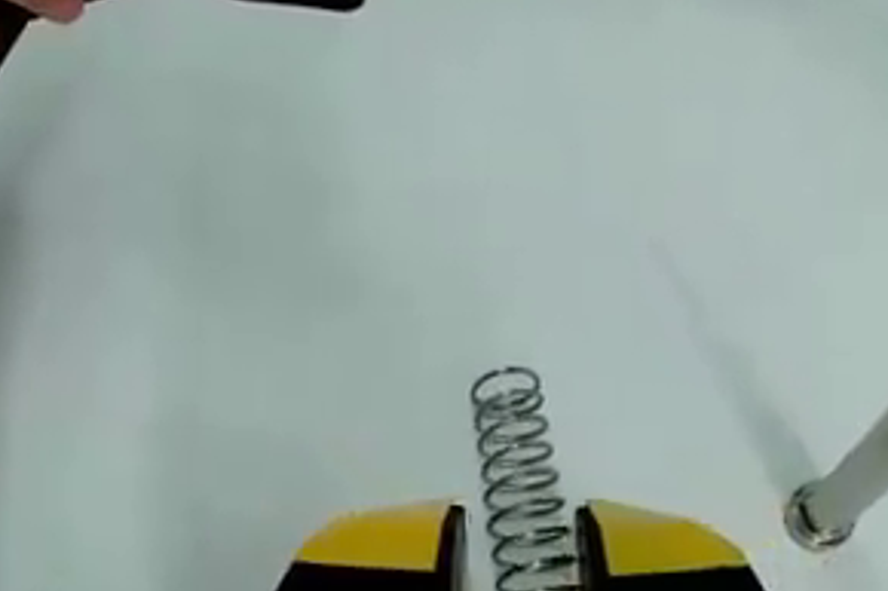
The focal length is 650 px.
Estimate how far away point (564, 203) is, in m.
0.201
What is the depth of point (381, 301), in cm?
16.9
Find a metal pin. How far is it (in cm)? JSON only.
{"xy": [825, 509], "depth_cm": 11.5}
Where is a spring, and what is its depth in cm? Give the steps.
Pixel: (525, 522)
Edge pixels: (483, 495), (558, 481)
Size in the image = √((558 − 483)² + (495 − 481)²) = 76 px
Physical size ≈ 1.6 cm
Depth = focal length × physical size ÷ size in the image = 650 × 1.6 ÷ 76 = 13.7 cm
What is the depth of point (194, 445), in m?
0.134
